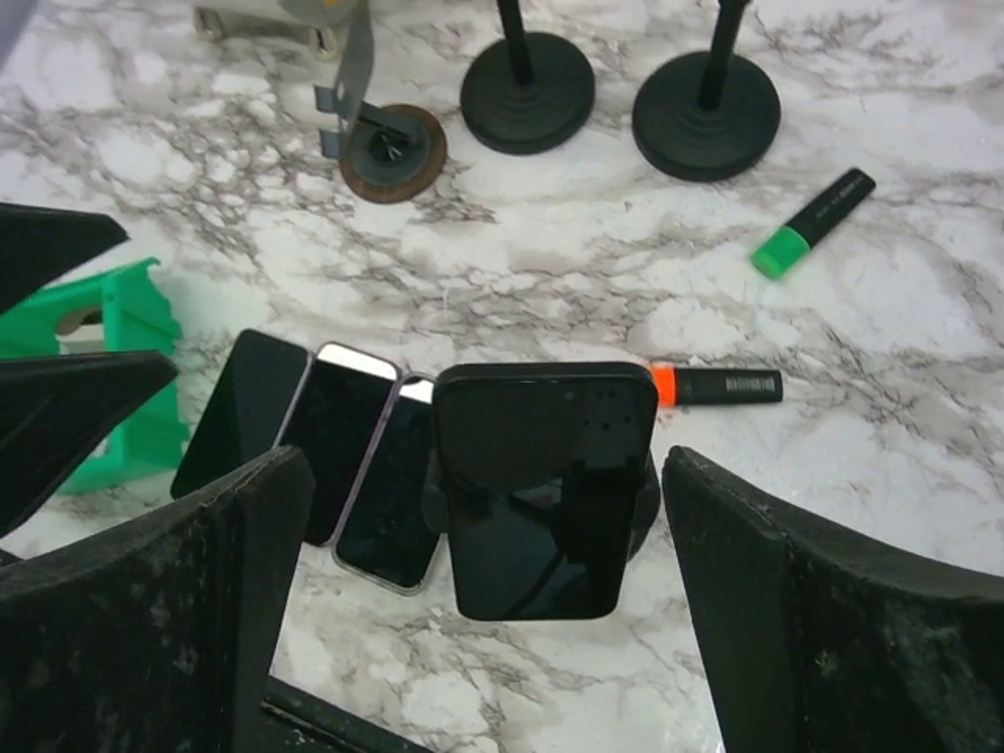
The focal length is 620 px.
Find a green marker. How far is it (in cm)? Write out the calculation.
Location: (827, 210)
Edges: (761, 270), (865, 174)
Apparent span = √((865 - 761)² + (270 - 174)²) = 142 px
True span ≈ 10.6 cm
Depth = focal length × true span / apparent span = 620 × 10.6 / 142 = 46.3 cm
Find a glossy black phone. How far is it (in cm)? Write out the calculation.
Location: (542, 443)
Edges: (443, 491), (639, 491)
Apparent span = 639 - 443 = 196 px
True span ≈ 7.0 cm
Depth = focal length × true span / apparent span = 620 × 7.0 / 196 = 22.1 cm
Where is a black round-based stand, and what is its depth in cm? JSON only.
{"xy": [706, 118], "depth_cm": 46.7}
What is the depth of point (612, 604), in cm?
26.6
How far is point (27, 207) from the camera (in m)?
0.246
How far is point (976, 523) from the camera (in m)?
0.393
